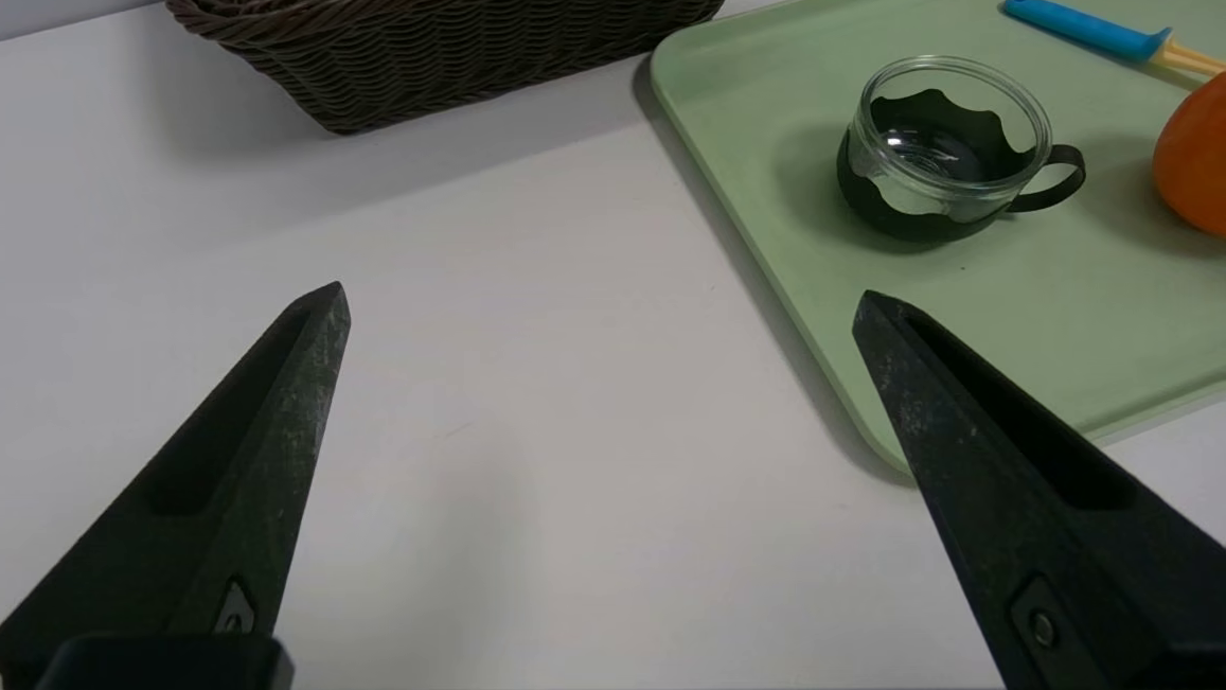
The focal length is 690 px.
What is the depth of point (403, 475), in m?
0.27
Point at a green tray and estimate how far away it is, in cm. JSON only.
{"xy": [1078, 292], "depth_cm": 29.2}
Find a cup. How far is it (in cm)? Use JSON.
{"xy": [945, 148], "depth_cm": 31.8}
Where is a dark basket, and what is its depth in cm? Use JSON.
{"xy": [400, 30], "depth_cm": 29.2}
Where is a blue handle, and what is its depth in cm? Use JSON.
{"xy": [1134, 46], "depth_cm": 34.8}
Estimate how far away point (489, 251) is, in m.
0.32
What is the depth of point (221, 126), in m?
0.37
